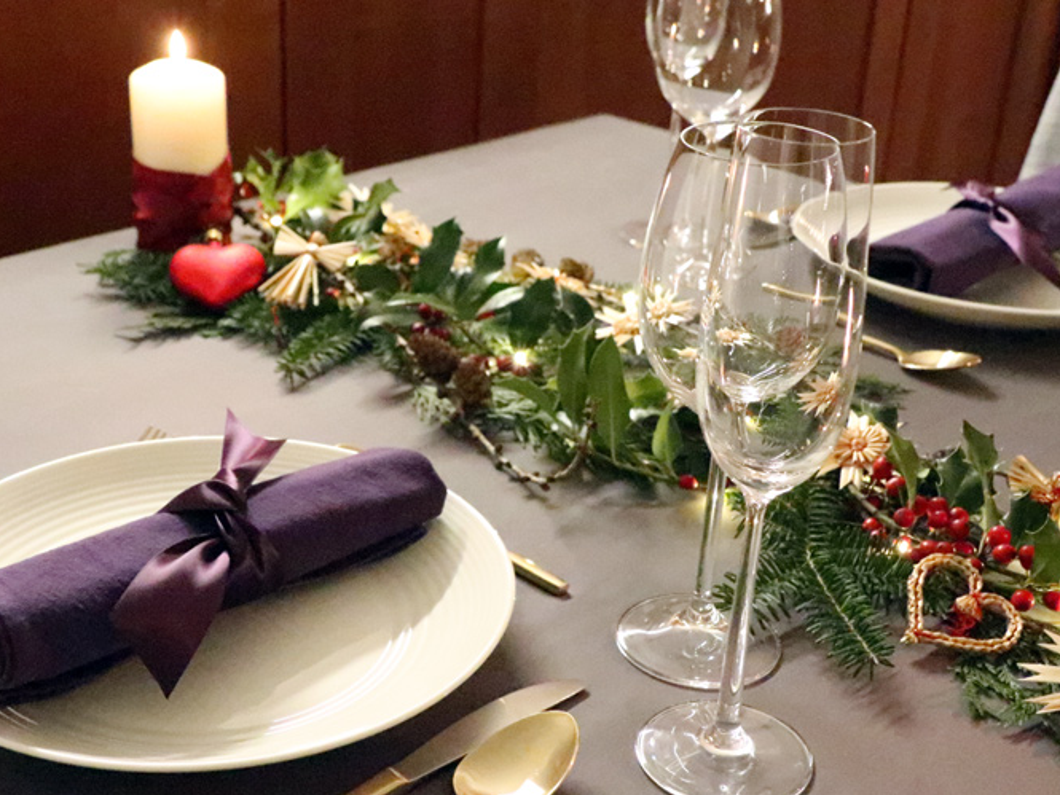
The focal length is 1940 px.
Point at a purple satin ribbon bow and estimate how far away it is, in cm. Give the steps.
Location: (198, 561)
Edges: (147, 666), (259, 440)
Apparent size = sqrt((259 - 147)^2 + (666 - 440)^2) = 252 px
True size: about 9.8 cm
Distance from the camera = focal length * true size / apparent size = 1940 * 9.8 / 252 = 75.4 cm
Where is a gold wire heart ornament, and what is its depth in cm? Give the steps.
Location: (963, 606)
Edges: (909, 580), (1019, 639)
Apparent size = sqrt((1019 - 909)^2 + (639 - 580)^2) = 125 px
True size: about 5.2 cm
Distance from the camera = focal length * true size / apparent size = 1940 * 5.2 / 125 = 80.7 cm
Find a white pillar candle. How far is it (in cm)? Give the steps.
Location: (179, 113)
Edges: (174, 32), (185, 172)
Apparent size = sqrt((185 - 174)^2 + (172 - 32)^2) = 140 px
True size: about 8.6 cm
Distance from the camera = focal length * true size / apparent size = 1940 * 8.6 / 140 = 119.2 cm
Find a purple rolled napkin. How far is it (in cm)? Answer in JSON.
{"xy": [98, 571], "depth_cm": 74.7}
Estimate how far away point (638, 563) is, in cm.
87.7
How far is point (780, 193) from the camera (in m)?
0.674
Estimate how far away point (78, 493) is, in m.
0.871
